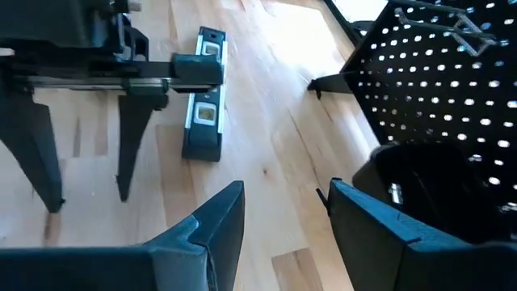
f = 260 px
**I want to touch the peg board at pixel x=435, y=93. How should I move, in my own frame?
A: left by 18 cm, then up by 1 cm, then forward by 20 cm
B: right by 18 cm, then up by 1 cm, then forward by 20 cm**
B

